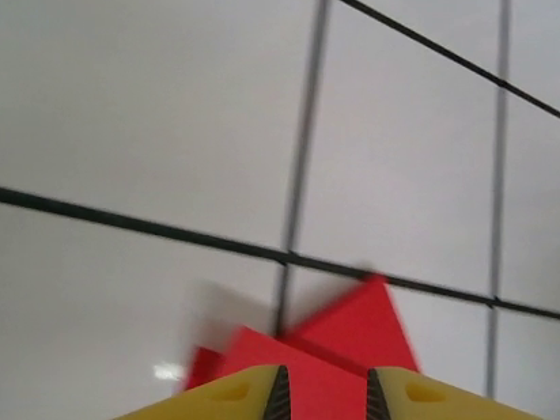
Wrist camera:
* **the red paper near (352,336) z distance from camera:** 174 mm.
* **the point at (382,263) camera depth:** 190 mm.
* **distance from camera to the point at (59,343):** 136 mm.
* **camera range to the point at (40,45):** 143 mm.
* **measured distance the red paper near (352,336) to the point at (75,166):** 97 mm.
